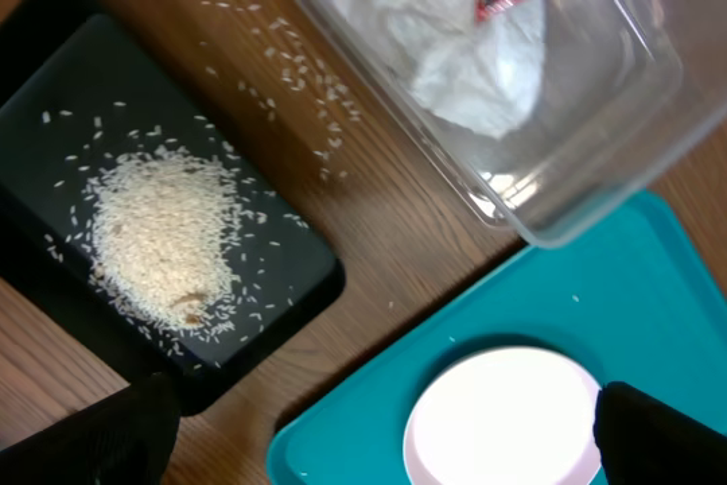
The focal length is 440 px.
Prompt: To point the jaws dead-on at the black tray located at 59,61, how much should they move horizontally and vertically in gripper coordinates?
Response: 23.2 centimeters left; 5.3 centimeters up

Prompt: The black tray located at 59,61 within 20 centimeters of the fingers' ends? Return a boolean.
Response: False

